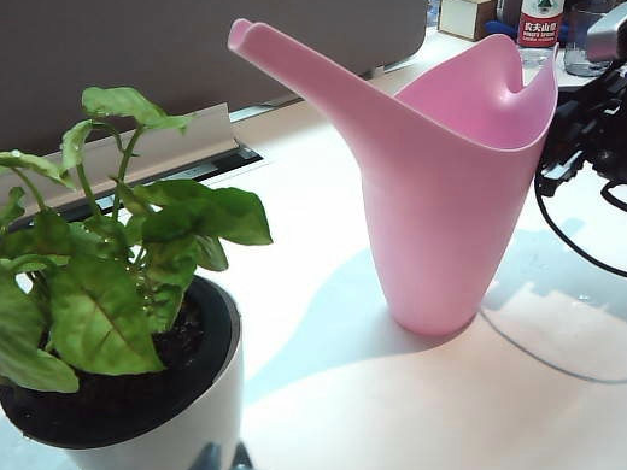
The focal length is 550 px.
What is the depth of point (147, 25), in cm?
71.4
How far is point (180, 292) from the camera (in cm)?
24.6
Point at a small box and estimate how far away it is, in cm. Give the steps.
Pixel: (468, 9)
Edge pixels: (440, 6), (495, 12)
Apparent size = √((495 − 440)² + (12 − 6)²) = 55 px
Real size ≈ 11.6 cm
Depth = focal length × real size ÷ apparent size = 550 × 11.6 ÷ 55 = 116.0 cm
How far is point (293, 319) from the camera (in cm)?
50.7
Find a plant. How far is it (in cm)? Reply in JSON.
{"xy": [53, 298], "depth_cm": 23.4}
